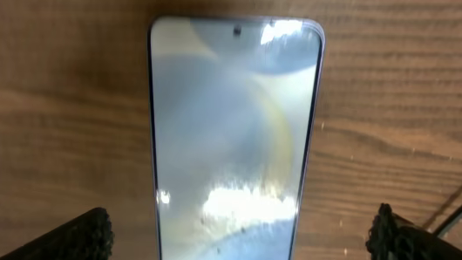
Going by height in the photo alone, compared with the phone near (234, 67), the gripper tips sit lower.
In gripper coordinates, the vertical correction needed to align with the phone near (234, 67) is 0.04 meters up.
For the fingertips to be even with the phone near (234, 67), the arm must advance 0.06 meters.
